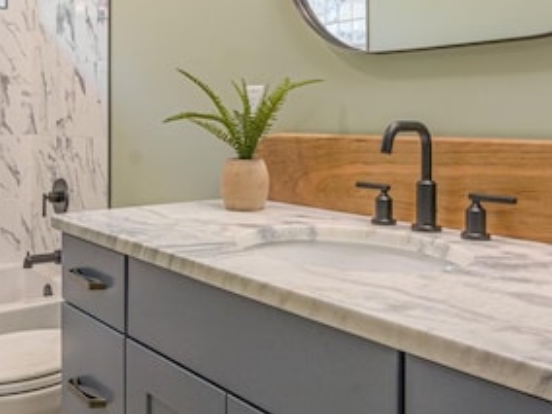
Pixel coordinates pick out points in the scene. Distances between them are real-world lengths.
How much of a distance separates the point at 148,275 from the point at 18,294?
87.5 inches

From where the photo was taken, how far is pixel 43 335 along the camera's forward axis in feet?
6.51

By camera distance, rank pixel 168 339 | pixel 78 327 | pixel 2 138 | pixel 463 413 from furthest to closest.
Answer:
pixel 2 138
pixel 78 327
pixel 168 339
pixel 463 413

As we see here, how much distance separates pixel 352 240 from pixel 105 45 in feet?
5.15

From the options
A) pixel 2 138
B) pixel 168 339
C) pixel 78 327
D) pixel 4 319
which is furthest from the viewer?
pixel 2 138

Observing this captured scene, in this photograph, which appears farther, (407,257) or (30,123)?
(30,123)

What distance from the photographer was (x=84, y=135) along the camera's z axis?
262 cm

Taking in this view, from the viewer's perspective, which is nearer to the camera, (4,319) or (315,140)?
(315,140)

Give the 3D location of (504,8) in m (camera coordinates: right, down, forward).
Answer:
(0.44, -0.39, 1.22)

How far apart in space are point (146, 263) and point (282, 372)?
373 millimetres

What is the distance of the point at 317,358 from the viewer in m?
0.82

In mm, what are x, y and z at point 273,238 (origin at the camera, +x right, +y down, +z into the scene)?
(-10, 61, 1290)

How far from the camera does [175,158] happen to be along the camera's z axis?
81.8 inches

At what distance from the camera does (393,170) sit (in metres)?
1.37

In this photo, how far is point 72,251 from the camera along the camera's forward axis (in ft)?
4.50

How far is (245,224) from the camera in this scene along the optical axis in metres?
1.35

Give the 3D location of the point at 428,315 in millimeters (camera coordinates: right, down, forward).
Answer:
(169, 120, 733)

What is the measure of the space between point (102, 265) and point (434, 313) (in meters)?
0.75

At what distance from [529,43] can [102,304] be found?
38.8 inches

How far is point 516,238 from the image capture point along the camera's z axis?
120cm

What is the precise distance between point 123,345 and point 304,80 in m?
0.82

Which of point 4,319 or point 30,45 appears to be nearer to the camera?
point 4,319

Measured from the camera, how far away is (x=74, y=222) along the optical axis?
1334 millimetres
